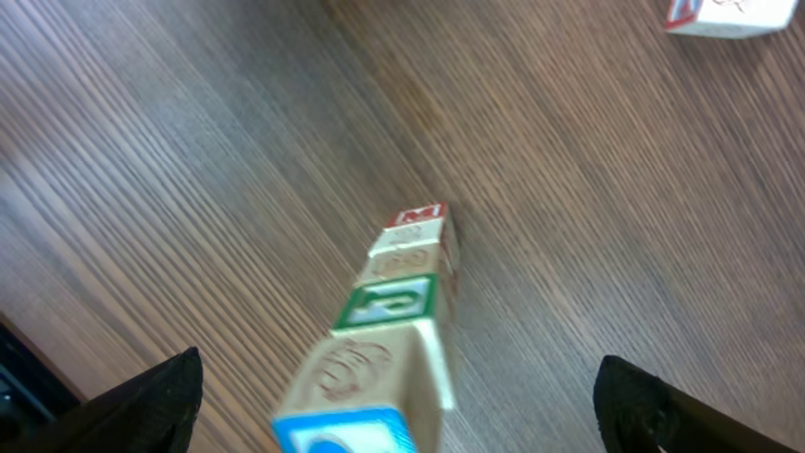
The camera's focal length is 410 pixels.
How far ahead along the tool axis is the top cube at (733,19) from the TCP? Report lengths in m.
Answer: 0.097m
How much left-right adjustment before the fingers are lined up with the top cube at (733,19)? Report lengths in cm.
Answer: 12.4cm to the right
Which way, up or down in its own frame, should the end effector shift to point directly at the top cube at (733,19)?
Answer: up
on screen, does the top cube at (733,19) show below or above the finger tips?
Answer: above
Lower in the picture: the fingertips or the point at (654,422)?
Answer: the point at (654,422)
